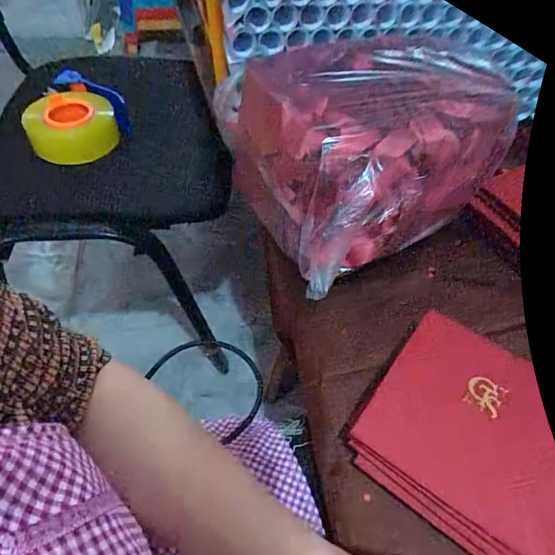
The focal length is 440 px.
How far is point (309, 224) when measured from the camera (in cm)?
37.6

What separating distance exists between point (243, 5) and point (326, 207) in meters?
0.234

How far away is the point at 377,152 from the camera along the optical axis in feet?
1.170

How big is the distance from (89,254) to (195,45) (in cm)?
50.6

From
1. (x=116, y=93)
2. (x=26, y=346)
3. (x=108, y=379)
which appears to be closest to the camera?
(x=26, y=346)

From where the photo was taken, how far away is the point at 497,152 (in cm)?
43.3

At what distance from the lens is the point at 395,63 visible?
42.7cm

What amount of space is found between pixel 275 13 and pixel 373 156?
0.723 feet

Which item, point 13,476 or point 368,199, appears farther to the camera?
point 368,199

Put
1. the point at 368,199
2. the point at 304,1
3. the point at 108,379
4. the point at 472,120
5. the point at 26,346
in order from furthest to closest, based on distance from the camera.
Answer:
the point at 304,1 → the point at 472,120 → the point at 368,199 → the point at 108,379 → the point at 26,346

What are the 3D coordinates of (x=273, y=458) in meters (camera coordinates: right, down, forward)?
(-0.003, 0.161, 0.388)

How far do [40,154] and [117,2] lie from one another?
1197mm

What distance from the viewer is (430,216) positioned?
1.519 ft

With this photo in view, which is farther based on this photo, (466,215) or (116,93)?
(116,93)

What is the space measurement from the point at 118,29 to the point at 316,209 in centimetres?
168.5

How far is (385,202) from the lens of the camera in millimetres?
371

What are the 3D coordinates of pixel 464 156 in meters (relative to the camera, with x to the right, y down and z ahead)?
(0.171, -0.111, 0.398)

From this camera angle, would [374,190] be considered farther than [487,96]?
No

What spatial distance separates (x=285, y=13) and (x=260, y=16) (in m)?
0.027

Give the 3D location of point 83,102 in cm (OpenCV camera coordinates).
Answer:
(-29.4, -26.6, 66.2)

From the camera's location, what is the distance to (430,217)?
46.4cm

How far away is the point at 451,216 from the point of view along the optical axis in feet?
1.537

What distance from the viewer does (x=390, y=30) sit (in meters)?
0.503
